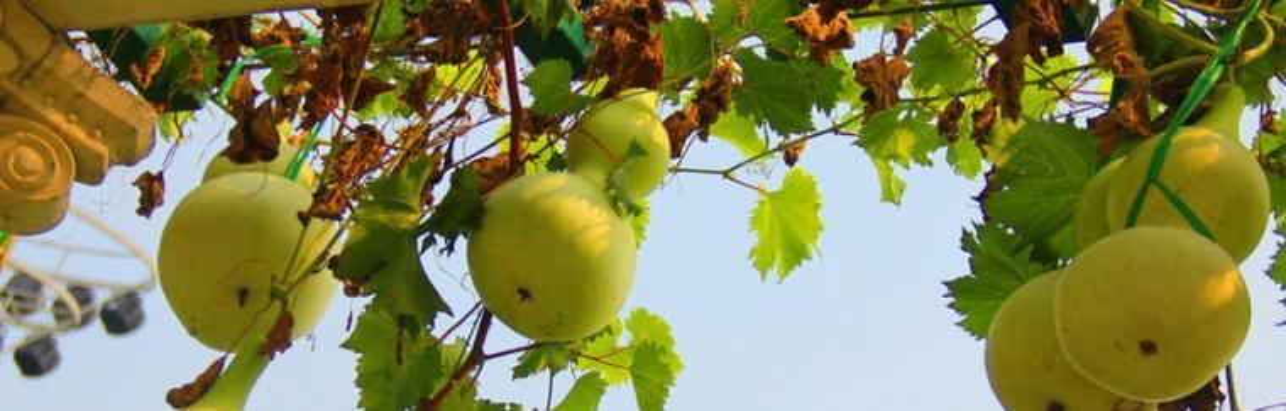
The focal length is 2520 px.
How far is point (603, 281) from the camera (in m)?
2.138
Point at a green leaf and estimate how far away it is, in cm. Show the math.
Location: (1041, 178)
Opposite edges: (1011, 227), (1071, 126)
Apparent span = √((1071 − 1011)² + (227 − 126)²) = 117 px
Actual span ≈ 10.0 cm
Depth = focal length × actual span / apparent span = 2520 × 10.0 / 117 = 215.4 cm
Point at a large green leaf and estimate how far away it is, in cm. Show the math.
Location: (393, 247)
Opposite edges: (388, 176), (396, 315)
Apparent span = √((396 − 388)² + (315 − 176)²) = 139 px
Actual span ≈ 12.6 cm
Depth = focal length × actual span / apparent span = 2520 × 12.6 / 139 = 228.4 cm
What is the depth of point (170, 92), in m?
2.830
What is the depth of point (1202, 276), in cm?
175.8
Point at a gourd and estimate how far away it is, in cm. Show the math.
Location: (1151, 312)
Opposite edges: (1056, 322), (1249, 301)
Apparent span = √((1249 − 1056)² + (322 − 301)²) = 194 px
Actual span ≈ 13.6 cm
Depth = focal length × actual span / apparent span = 2520 × 13.6 / 194 = 176.7 cm
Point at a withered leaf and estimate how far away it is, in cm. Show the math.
Location: (701, 109)
Opposite edges: (670, 156), (731, 68)
Apparent span = √((731 − 670)² + (156 − 68)²) = 107 px
Actual span ≈ 10.6 cm
Depth = focal length × actual span / apparent span = 2520 × 10.6 / 107 = 249.6 cm
